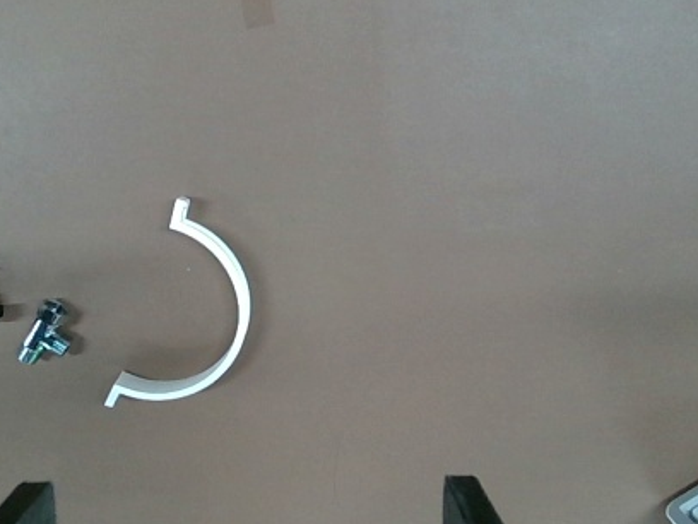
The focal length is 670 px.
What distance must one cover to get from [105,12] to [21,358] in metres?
0.30

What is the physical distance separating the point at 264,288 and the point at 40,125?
234mm

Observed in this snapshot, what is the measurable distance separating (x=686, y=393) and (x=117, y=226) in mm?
515

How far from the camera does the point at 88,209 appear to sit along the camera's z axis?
1.804ft

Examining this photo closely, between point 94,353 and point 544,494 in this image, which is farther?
point 544,494

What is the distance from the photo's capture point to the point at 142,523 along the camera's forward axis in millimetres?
608

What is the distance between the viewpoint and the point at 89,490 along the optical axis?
1.967 ft

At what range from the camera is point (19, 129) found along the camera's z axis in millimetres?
534

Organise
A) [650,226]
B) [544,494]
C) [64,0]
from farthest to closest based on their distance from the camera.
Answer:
[544,494] → [650,226] → [64,0]

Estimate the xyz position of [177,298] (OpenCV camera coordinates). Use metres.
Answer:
(-0.150, 0.032, 0.568)

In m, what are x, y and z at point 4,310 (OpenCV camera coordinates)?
(-0.305, 0.043, 0.563)

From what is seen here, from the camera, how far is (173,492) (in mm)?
603

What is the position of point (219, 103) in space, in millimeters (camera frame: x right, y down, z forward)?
(-107, -131, 538)

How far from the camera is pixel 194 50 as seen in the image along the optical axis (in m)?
0.53

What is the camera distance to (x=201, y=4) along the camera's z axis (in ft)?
1.71

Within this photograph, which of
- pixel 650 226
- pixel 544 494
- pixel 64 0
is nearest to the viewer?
pixel 64 0

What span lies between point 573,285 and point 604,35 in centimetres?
20.5

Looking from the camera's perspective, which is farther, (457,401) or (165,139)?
(457,401)

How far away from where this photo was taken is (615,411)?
0.60 m

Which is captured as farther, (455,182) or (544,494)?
(544,494)

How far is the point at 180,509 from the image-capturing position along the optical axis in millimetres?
606

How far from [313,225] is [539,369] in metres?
0.23

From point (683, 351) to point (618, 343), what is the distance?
0.185 ft
